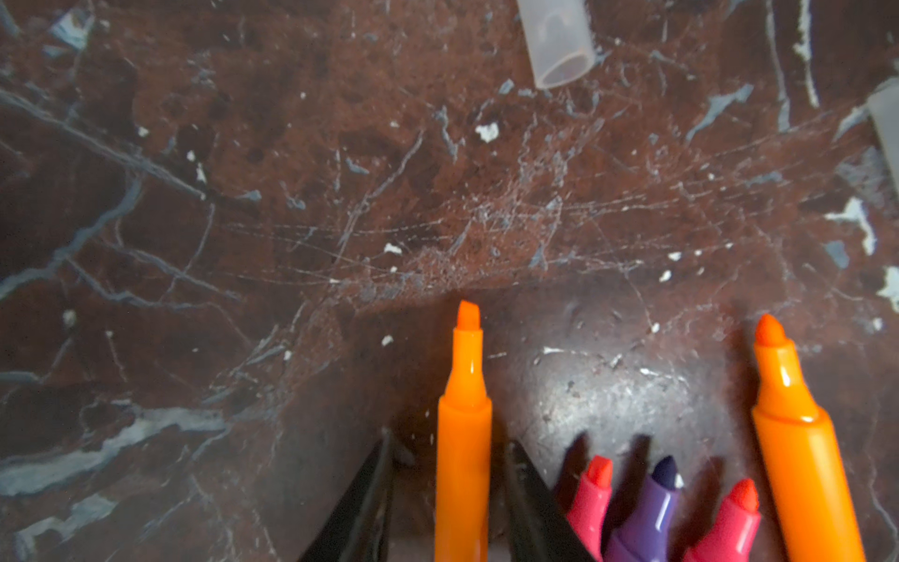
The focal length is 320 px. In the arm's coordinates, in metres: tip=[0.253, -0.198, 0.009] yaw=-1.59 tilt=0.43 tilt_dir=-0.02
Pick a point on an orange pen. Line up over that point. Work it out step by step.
Orange pen: at (466, 406)
Spot straight below the gripper: (448, 457)
Offset right in the image ≈ 0.005 m
Offset up in the image ≈ 0.019 m
Image right, in the arm's axes = (cos(yaw), sin(yaw)) = (cos(-1.59), sin(-1.59)) = (-0.019, -1.000)
Image up, in the arm's axes = (-sin(yaw), cos(yaw)) = (1.000, -0.019)
Move = offset right * image right + offset up * image up = 0.005 * (-0.019, -1.000) + 0.019 * (1.000, -0.019) = (0.019, -0.005) m
Goal = tip + move = (0.253, -0.198) + (0.019, -0.005) = (0.272, -0.203) m
Length of the move = sqrt(0.019^2 + (-0.005)^2) = 0.01965 m
Lined up before moving (within 0.02 m)? 0.01965 < 0.02, so yes
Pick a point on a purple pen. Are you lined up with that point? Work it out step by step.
Purple pen: at (638, 541)
Spot straight below the gripper: (448, 457)
Offset right in the image ≈ 0.053 m
Offset up in the image ≈ -0.019 m
Image right, in the arm's axes = (cos(yaw), sin(yaw)) = (cos(-1.59), sin(-1.59)) = (-0.019, -1.000)
Image up, in the arm's axes = (-sin(yaw), cos(yaw)) = (1.000, -0.019)
Move = offset right * image right + offset up * image up = 0.053 * (-0.019, -1.000) + (-0.019) * (1.000, -0.019) = (-0.020, -0.053) m
Goal = tip + move = (0.253, -0.198) + (-0.020, -0.053) = (0.233, -0.251) m
Length of the move = sqrt((-0.020)^2 + (-0.053)^2) = 0.057 m
Lined up (within 0.02 m)? 0.057 >= 0.02, so no
